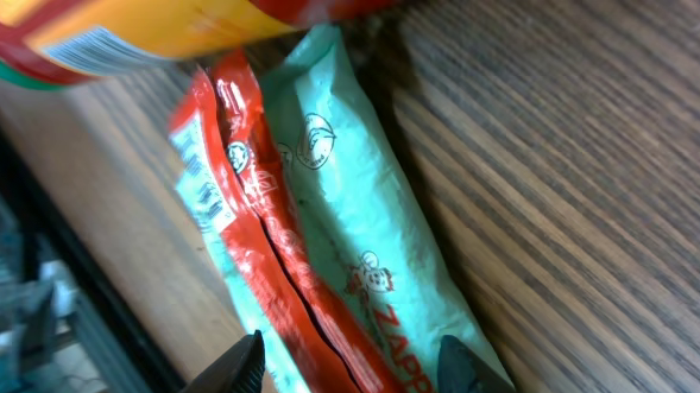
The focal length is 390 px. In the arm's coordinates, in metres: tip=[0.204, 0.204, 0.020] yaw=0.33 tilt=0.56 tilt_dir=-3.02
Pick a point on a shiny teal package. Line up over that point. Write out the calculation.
Shiny teal package: pixel (371, 243)
Going straight down, the gripper lands at: (349, 354)
Offset right in the image: about 0.000 m
Offset up in the image: about 0.025 m
Image right, in the arm's axes = (cos(yaw), sin(yaw)) = (cos(0.33), sin(0.33)) = (0.946, 0.324)
Image up, in the arm's axes = (-sin(yaw), cos(yaw)) = (-0.324, 0.946)
Move = offset right * image right + offset up * image up = 0.000 * (0.946, 0.324) + 0.025 * (-0.324, 0.946) = (-0.008, 0.024) m
Goal = tip + move = (0.204, 0.204) + (-0.008, 0.024) = (0.196, 0.228) m
Distance to move = sqrt((-0.008)^2 + 0.024^2) = 0.025 m
Lined up already (within 0.02 m)? 0.025 >= 0.02, so no
